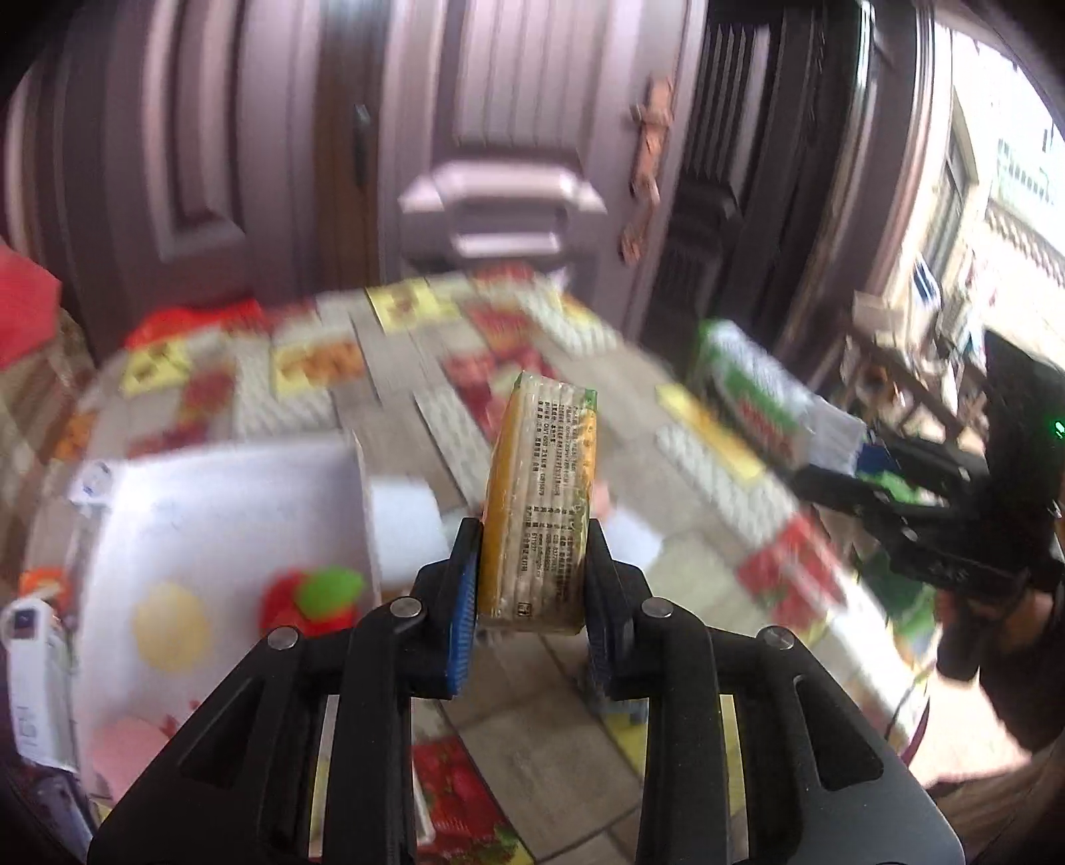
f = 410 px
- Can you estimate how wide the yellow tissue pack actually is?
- 28 mm
